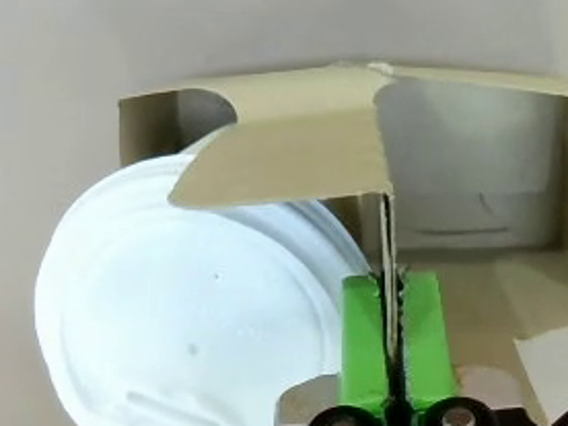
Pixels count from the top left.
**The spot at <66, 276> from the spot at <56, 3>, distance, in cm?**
19.0 cm

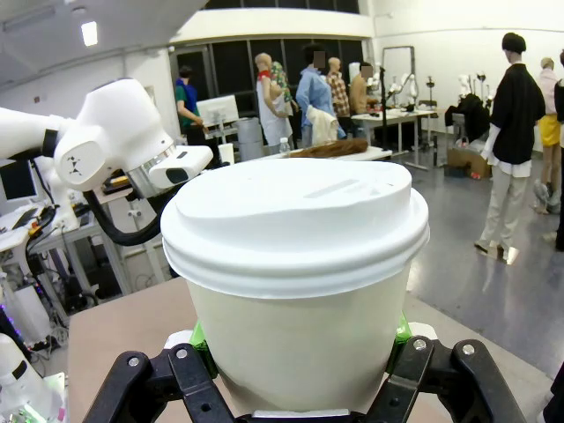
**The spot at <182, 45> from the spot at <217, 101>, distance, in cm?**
196.9 cm

